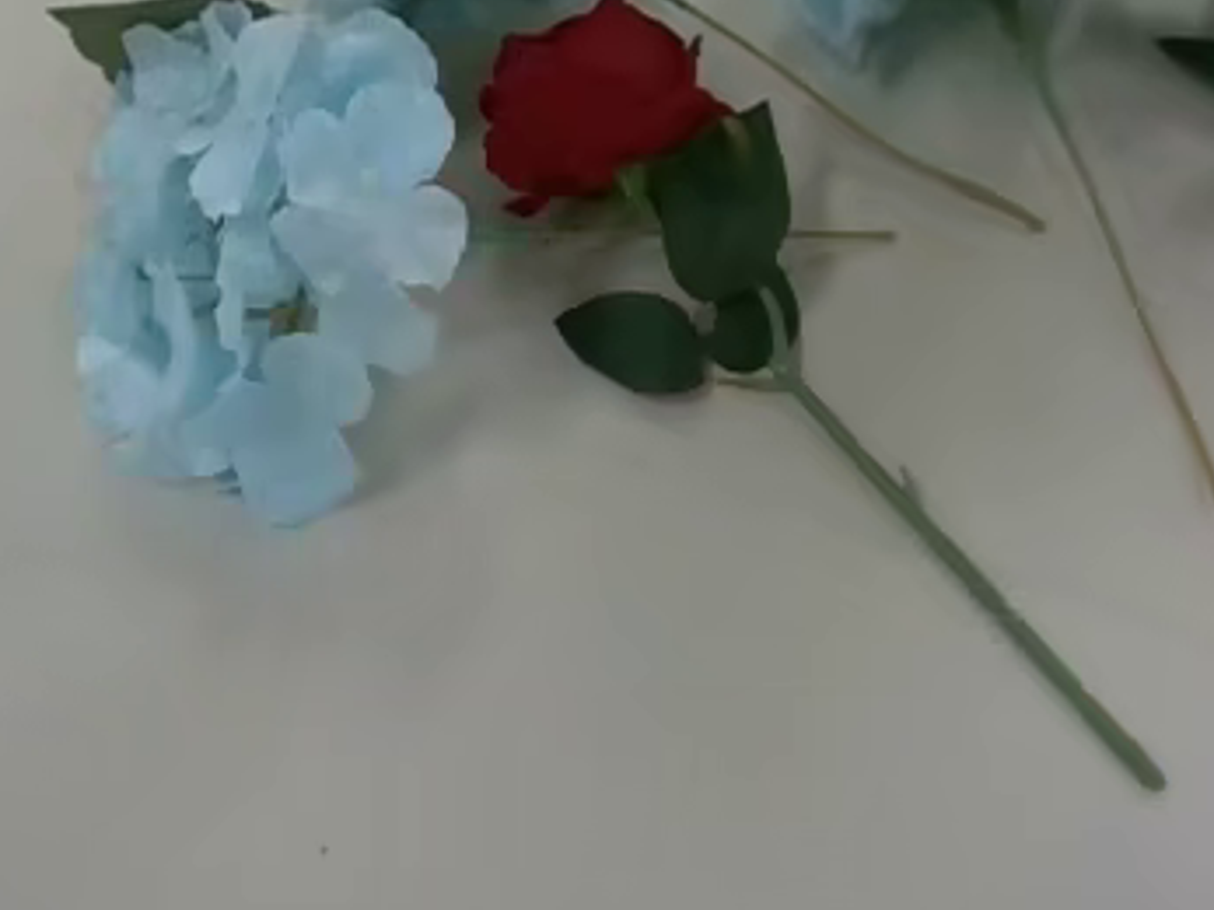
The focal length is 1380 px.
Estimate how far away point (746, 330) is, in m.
0.47
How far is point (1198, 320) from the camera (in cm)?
48.8
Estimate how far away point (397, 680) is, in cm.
41.2
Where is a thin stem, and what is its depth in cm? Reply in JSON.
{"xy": [977, 194], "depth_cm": 52.0}
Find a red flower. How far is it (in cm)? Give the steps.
Position in the image: (572, 110)
Edges: (486, 164), (675, 38)
Size in pixels = √((675 − 486)² + (164 − 38)²) = 227 px
True size ≈ 8.0 cm
Depth = focal length × true size ÷ size in pixels = 1380 × 8.0 ÷ 227 = 48.6 cm
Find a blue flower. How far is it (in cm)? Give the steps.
Position in the image: (257, 232)
Edges: (244, 494), (304, 19)
Size in pixels = √((304 − 244)² + (494 − 19)²) = 479 px
True size ≈ 14.8 cm
Depth = focal length × true size ÷ size in pixels = 1380 × 14.8 ÷ 479 = 42.6 cm
